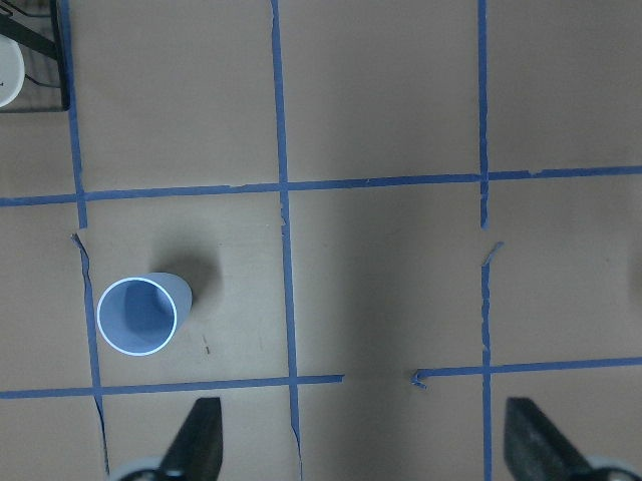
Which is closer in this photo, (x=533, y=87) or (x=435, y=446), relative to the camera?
(x=533, y=87)

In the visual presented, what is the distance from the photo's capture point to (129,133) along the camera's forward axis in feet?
1.792

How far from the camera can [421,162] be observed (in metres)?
0.556

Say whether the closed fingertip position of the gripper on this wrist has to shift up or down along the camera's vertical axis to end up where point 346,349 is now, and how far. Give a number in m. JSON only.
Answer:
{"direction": "down", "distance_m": 0.077}

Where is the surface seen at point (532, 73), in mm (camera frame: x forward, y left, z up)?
(550, -245, 197)

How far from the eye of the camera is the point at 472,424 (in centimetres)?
58.6

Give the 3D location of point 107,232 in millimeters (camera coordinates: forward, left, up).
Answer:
(557, 261, 8)

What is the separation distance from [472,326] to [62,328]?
504 millimetres

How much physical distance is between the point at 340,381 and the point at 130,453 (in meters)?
0.278

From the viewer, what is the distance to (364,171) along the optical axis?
1.823 feet

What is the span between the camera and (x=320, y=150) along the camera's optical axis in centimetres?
55.3

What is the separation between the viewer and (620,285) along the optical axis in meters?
0.574

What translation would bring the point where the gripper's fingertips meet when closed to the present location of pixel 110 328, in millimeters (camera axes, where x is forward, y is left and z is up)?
(315, 232, -32)

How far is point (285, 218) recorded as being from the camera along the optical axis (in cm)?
55.9

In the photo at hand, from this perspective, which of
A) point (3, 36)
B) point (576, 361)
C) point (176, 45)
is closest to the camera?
point (3, 36)

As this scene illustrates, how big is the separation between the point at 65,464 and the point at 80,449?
28mm

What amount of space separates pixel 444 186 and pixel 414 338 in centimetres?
18.9

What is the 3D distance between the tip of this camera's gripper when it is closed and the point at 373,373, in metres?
0.434

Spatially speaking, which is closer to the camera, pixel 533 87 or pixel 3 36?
pixel 3 36

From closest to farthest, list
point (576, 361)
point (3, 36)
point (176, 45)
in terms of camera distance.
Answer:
point (3, 36) < point (176, 45) < point (576, 361)

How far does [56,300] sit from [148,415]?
181 mm

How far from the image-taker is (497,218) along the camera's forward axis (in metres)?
0.564

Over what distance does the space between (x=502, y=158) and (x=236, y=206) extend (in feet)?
1.064

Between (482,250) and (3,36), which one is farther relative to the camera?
(482,250)

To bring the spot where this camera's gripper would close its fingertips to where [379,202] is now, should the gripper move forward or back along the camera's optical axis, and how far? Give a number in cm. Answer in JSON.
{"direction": "forward", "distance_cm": 39.9}

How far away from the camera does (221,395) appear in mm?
576

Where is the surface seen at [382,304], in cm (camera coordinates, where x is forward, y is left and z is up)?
(57.0, -7.0, -7.9)
